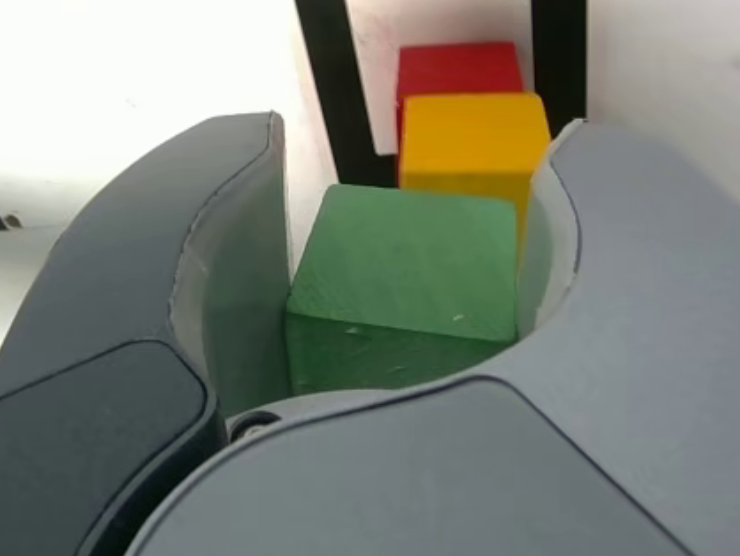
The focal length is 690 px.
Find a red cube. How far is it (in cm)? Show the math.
Location: (450, 68)
Edge pixels: (396, 96), (522, 88)
Size in the image = sqrt((522 - 396)^2 + (96 - 88)^2) = 126 px
Real size: about 3.9 cm
Distance from the camera = focal length * real size / size in the image = 690 * 3.9 / 126 = 21.4 cm
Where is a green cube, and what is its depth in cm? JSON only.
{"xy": [402, 293], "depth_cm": 11.9}
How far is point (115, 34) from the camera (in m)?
0.265
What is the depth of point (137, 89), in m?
0.279
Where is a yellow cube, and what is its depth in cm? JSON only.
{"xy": [482, 146], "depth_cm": 19.1}
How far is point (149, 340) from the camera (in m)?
0.075
